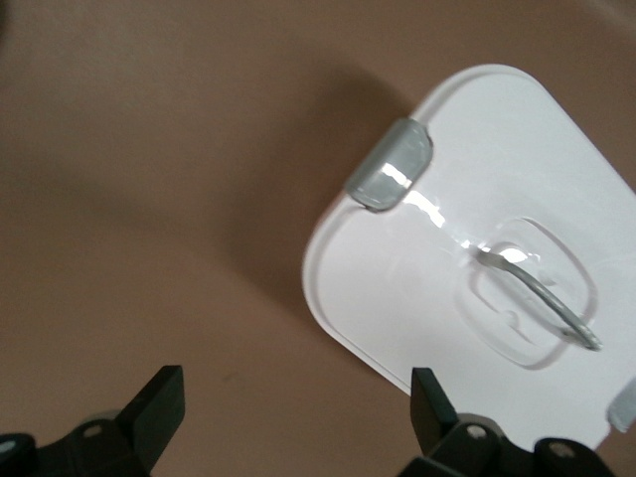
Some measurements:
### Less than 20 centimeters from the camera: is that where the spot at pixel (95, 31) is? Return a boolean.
False

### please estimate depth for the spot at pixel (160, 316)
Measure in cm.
Approx. 41.0 centimeters.

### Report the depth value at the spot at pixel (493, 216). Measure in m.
Approx. 0.283 meters.

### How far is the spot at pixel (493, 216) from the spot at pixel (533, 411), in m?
Approx. 0.176 meters.

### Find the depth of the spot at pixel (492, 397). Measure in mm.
Approx. 314 millimeters.

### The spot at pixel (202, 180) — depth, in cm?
Approx. 39.0 centimeters.

